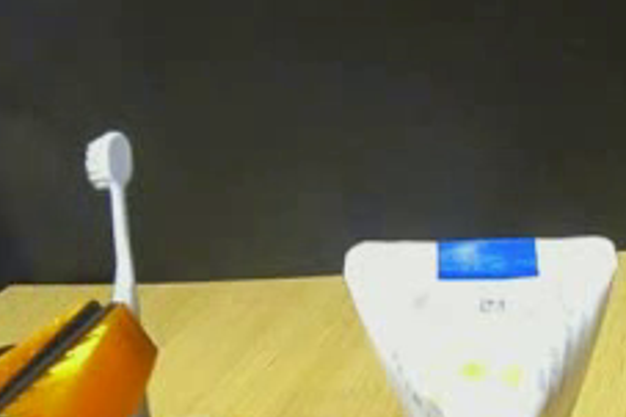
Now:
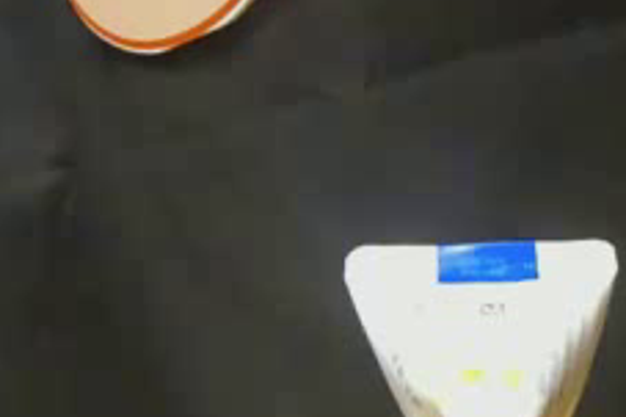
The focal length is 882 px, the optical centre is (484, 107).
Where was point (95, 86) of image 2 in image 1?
out of view
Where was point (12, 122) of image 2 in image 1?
out of view
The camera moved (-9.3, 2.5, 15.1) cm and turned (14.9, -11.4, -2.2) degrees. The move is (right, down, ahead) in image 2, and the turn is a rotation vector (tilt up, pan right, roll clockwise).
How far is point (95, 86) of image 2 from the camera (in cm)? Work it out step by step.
In image 1: out of view, so can't triangulate
Depth by eye ≈ 55.3 cm
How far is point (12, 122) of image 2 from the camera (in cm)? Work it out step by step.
In image 1: out of view, so can't triangulate
Depth by eye ≈ 58.5 cm
